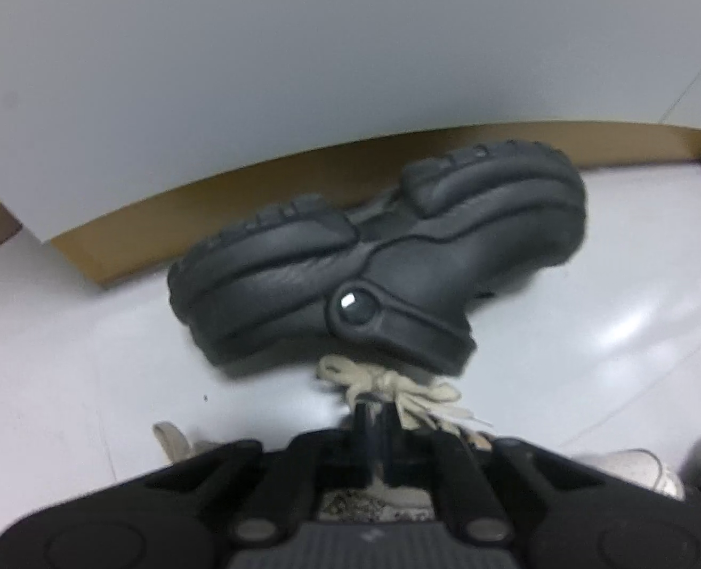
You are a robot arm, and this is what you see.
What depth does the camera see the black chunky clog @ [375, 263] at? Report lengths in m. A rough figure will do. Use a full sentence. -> The black chunky clog @ [375, 263] lies at roughly 0.17 metres from the camera.
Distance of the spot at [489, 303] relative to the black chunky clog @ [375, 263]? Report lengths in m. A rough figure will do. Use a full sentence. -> A straight line from the black chunky clog @ [375, 263] to the spot at [489, 303] would be 0.14 metres long.
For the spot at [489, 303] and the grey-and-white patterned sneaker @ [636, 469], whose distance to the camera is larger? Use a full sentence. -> Between the spot at [489, 303] and the grey-and-white patterned sneaker @ [636, 469], the one lying at greater depth is the spot at [489, 303].
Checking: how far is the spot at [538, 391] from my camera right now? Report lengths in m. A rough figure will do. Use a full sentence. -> The range from the camera to the spot at [538, 391] is 0.25 metres.
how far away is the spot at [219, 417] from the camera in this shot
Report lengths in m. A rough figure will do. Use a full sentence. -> The spot at [219, 417] is at a depth of 0.23 metres.
